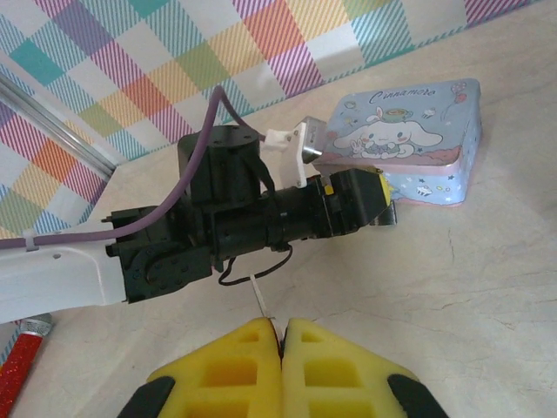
(1) Which of these two is further from the camera: the surface at (238, 212), the surface at (51, 258)?
Solution: surface at (238, 212)
(2) what is distance between the surface at (504, 178) and the surface at (426, 147)
(in mm) Just the number.
Solution: 100
(3) Distance, the surface at (513, 134) to the surface at (51, 258), in mm? Just the number.
Solution: 486
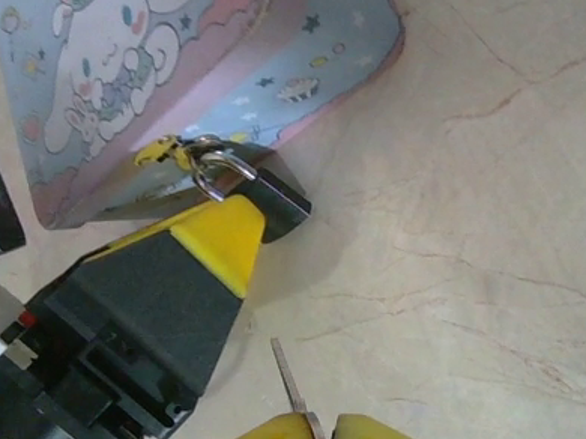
(4) what is distance between the surface at (362, 322) and the surface at (442, 185)
(in mm) Just the number.
Solution: 67
(5) Distance, the surface at (325, 122) to the surface at (487, 302), in mm? Just the number.
Solution: 101
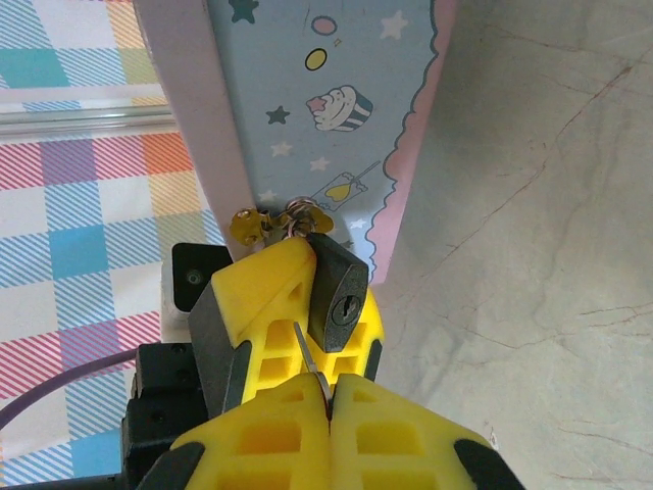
(6) what is distance between the surface at (19, 363) and the surface at (257, 159)
(in mm) Just the number.
Solution: 705
(7) Distance, the surface at (540, 100) to the surface at (210, 444), in mm? Just the number.
Solution: 141
